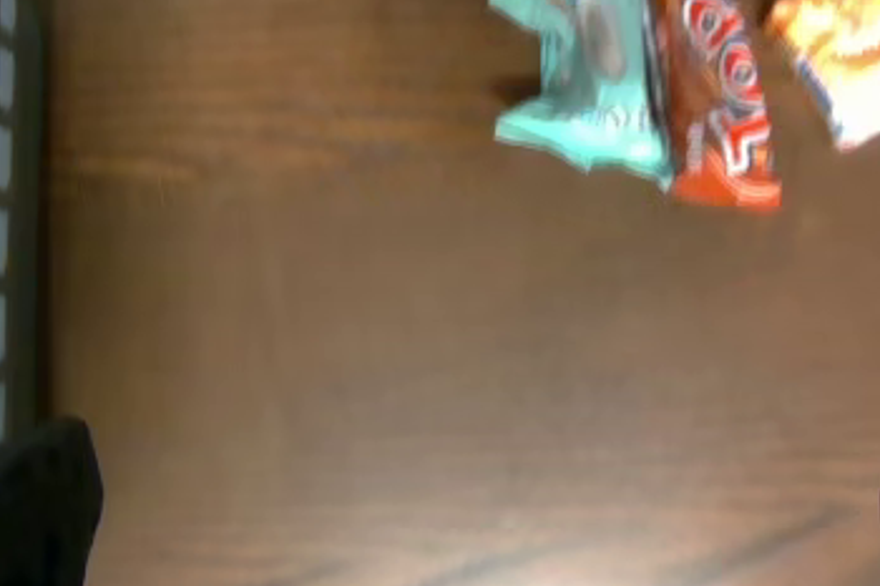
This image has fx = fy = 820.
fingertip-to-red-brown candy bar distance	288 mm
